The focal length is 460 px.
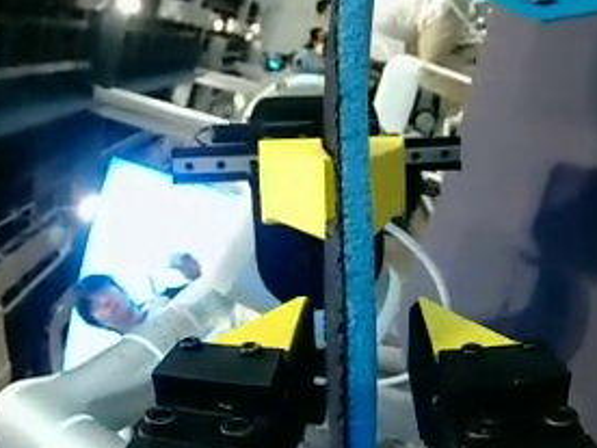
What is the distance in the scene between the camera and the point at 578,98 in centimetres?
44.2

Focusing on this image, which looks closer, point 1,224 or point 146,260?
point 146,260

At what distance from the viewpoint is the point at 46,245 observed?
241.13 inches

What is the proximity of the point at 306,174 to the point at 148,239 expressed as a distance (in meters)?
1.875

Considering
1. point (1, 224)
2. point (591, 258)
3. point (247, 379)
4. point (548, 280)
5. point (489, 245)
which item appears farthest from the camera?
point (1, 224)

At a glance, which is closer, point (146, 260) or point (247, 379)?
point (247, 379)

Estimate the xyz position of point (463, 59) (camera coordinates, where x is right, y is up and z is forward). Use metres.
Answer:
(0.866, 0.852, 2.167)

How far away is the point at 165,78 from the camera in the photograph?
7.009m

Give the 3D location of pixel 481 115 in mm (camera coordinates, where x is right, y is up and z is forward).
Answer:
(319, 184, 734)

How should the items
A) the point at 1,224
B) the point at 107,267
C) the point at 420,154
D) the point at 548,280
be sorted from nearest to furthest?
the point at 420,154, the point at 548,280, the point at 107,267, the point at 1,224

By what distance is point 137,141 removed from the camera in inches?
271.36

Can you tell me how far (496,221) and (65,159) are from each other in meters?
6.649

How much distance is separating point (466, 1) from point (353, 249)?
232.4 centimetres

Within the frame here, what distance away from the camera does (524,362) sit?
0.257 ft

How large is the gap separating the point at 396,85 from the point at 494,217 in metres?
1.189

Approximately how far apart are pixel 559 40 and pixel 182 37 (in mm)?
7374

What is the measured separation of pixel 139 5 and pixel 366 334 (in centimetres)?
745.9

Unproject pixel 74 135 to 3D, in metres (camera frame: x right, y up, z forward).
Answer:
(-3.322, 1.137, 6.046)

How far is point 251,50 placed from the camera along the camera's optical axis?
7036mm

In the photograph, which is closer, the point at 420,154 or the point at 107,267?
the point at 420,154

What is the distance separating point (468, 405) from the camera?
0.245 ft

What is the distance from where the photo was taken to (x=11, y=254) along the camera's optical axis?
552.6 cm

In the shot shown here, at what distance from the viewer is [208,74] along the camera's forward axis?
7.085 meters
